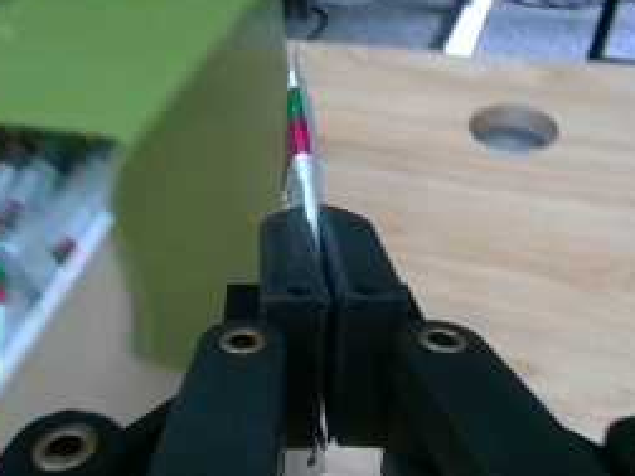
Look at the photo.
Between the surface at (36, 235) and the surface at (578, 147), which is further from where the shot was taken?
The surface at (578, 147)
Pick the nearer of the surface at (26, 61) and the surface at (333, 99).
The surface at (26, 61)
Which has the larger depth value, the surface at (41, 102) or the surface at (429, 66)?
The surface at (429, 66)
